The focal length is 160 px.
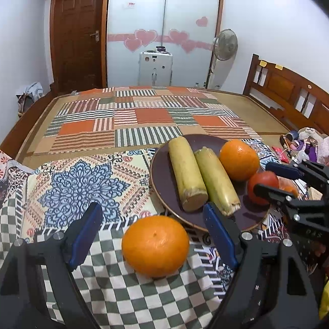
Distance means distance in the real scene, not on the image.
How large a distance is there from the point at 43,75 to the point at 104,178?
8.495 feet

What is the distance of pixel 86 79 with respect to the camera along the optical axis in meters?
2.050

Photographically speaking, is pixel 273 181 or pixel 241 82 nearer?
pixel 273 181

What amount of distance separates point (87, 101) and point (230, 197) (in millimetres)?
1016

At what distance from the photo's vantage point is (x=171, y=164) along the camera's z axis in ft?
0.771

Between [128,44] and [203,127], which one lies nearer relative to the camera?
[203,127]

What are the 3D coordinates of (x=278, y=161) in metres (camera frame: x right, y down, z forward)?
(0.277, -0.006, 0.303)

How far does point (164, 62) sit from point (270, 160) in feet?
5.115

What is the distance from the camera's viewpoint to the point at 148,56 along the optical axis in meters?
1.349

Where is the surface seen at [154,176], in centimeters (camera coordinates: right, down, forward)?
(-1.3, 1.6, 20.6)

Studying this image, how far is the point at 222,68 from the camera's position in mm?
1731

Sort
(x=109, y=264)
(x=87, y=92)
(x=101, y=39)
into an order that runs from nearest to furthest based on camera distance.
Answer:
(x=109, y=264), (x=87, y=92), (x=101, y=39)

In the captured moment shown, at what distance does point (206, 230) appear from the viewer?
0.501 ft

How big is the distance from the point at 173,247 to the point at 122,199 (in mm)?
105

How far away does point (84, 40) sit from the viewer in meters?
1.562

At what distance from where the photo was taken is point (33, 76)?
4.116 feet

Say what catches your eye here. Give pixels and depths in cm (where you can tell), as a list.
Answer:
- plate (157,177): 20.6 cm
- wooden headboard (286,93)
- striped mat (143,121): 72.0 cm

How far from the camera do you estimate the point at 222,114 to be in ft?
3.014
